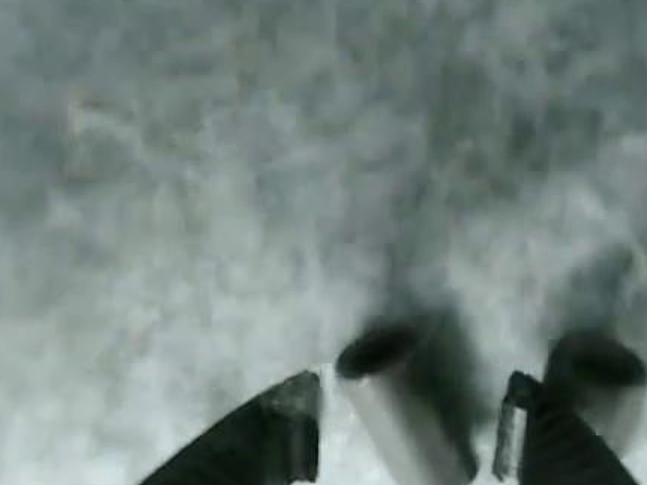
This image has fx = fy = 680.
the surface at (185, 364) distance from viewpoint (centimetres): 14.6
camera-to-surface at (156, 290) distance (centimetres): 13.9
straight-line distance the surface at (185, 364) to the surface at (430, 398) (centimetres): 5.3
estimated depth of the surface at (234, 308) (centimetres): 13.7
